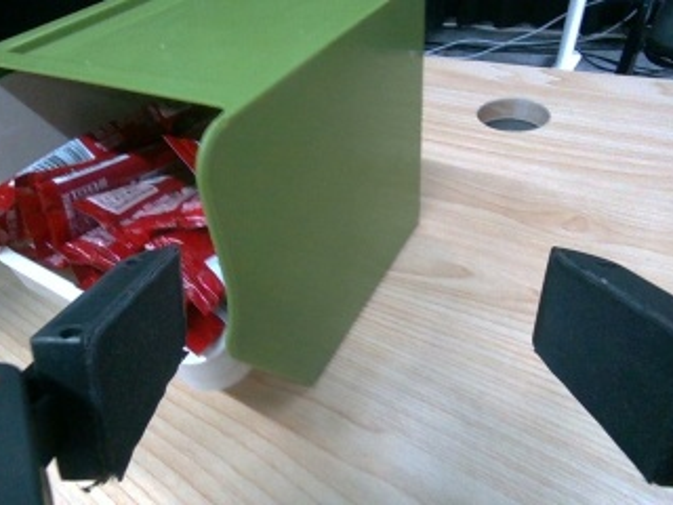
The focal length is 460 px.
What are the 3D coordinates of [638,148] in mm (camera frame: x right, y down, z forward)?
(192, -67, 299)

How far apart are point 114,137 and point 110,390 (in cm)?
16.0

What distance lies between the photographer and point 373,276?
8.78 inches

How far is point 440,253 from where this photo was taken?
0.25 metres

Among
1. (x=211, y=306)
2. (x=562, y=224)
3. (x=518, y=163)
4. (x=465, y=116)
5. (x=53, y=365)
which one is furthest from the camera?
(x=465, y=116)

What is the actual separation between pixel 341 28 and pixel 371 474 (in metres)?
0.15

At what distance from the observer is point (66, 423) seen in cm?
6.2

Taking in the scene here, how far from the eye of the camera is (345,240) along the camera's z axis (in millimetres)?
183

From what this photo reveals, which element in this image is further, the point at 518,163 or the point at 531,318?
the point at 518,163

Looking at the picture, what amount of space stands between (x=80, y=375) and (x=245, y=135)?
0.07m

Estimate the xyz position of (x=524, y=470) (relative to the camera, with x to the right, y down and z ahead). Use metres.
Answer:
(0.067, 0.078, 0.166)

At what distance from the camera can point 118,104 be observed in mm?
215

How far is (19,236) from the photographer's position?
173 mm

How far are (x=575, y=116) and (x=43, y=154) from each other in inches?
13.22

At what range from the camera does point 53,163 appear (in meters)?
0.17

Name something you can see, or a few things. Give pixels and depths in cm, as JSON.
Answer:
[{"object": "box", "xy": [312, 190], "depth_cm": 14.8}, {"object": "red packets", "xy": [102, 198], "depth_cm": 15.6}]

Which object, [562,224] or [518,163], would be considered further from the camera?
[518,163]

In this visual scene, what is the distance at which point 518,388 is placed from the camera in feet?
0.62
